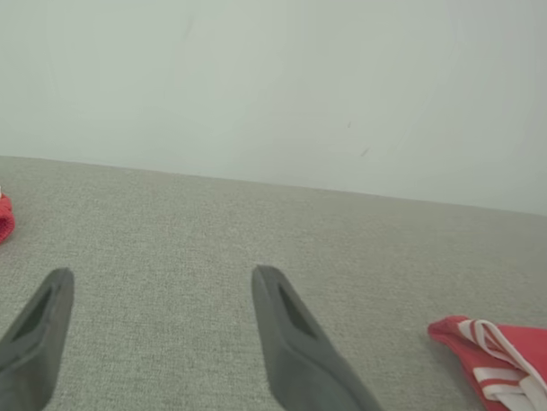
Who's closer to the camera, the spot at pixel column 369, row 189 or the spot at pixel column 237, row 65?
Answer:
spot at pixel column 237, row 65
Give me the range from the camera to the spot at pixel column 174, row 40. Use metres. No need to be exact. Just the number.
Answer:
0.56
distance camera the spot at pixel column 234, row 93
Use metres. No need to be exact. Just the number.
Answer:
0.60
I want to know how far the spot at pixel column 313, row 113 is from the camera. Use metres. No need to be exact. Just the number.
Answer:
0.63
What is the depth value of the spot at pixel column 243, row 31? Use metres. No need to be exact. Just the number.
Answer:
0.57
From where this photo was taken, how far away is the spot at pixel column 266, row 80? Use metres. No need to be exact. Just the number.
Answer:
0.60
